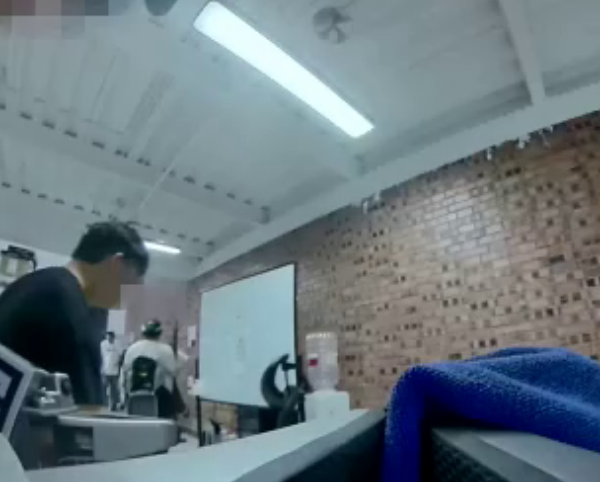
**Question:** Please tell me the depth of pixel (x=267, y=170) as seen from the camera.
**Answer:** approximately 3.44 m

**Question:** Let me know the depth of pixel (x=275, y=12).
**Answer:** approximately 1.74 m

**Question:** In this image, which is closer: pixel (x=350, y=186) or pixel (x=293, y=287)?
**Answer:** pixel (x=293, y=287)

